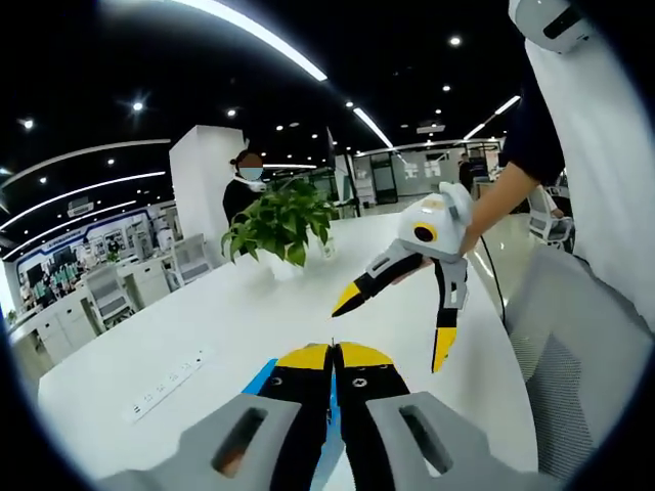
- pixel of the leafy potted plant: column 281, row 226
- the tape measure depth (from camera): Not in frame.
